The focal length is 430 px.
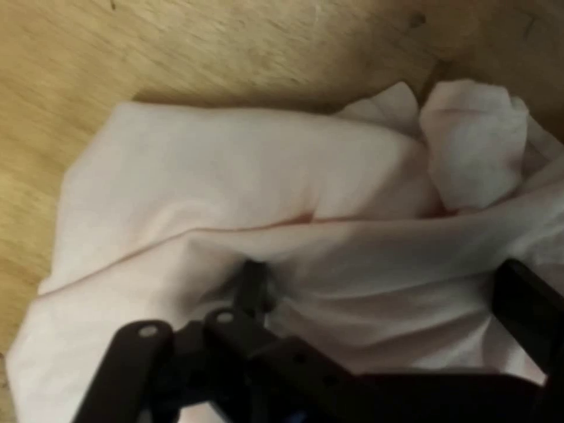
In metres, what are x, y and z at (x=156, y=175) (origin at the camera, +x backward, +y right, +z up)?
(-0.153, -0.044, 0.013)

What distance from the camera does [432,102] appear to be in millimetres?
140

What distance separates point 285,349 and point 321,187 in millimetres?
67

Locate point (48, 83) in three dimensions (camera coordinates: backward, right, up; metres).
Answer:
(-0.157, -0.082, 0.045)

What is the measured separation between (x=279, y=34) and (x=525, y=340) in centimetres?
12.9

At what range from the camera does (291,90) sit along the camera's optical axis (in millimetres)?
152

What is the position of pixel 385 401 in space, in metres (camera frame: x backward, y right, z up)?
(-0.075, 0.018, -0.034)

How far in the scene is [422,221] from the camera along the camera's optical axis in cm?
14.0

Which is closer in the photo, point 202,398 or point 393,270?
point 202,398

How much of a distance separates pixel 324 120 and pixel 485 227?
2.51 inches

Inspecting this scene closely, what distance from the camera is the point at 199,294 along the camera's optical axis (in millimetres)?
155

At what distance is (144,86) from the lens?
0.508 feet

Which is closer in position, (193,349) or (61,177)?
(193,349)

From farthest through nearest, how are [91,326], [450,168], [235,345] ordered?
1. [91,326]
2. [450,168]
3. [235,345]

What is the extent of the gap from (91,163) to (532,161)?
15.4 cm

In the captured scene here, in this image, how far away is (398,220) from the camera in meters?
0.147

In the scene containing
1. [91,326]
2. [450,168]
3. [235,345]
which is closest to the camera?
[235,345]

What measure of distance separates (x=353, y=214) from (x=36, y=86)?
12.1 cm

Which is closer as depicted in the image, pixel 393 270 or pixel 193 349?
pixel 193 349

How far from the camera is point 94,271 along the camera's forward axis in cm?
16.1

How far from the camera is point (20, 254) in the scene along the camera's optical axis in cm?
18.0

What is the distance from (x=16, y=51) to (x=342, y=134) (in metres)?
0.116

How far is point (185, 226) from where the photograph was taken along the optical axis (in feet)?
0.507
